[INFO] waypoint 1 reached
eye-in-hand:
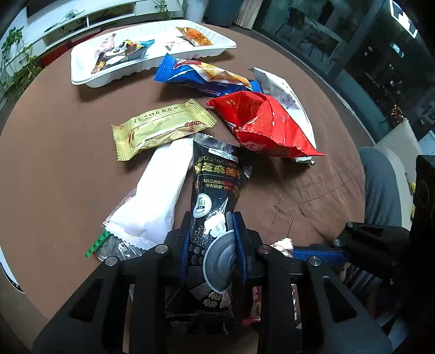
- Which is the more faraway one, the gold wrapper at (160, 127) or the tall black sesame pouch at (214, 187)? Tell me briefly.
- That would be the gold wrapper.
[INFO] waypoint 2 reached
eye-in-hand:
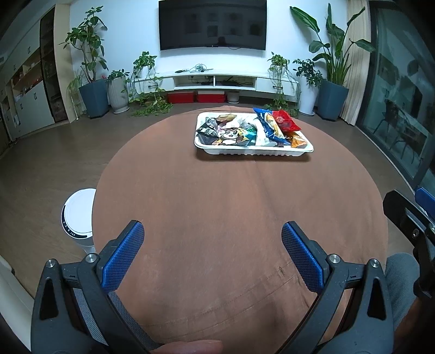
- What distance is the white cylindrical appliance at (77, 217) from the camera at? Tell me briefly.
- Roughly 457 mm from the viewpoint.
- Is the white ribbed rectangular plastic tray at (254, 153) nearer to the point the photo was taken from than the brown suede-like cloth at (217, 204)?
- No.
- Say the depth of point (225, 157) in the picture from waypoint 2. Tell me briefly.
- Depth: 335 mm.
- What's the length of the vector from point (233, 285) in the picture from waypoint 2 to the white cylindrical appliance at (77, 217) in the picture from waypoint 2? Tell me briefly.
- Estimated: 598 mm.
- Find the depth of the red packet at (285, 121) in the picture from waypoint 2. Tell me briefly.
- I'd say 341 mm.
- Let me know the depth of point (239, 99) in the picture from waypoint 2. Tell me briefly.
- Maybe 2084 mm.
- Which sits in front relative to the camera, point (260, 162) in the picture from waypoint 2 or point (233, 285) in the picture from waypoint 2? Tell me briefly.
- The nearer one is point (233, 285) in the picture from waypoint 2.
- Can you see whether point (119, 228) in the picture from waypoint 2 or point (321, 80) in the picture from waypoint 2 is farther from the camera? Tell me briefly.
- Point (321, 80) in the picture from waypoint 2, by depth.
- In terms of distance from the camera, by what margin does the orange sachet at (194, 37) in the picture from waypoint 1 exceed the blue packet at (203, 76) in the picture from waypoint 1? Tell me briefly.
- Just about 89 mm.
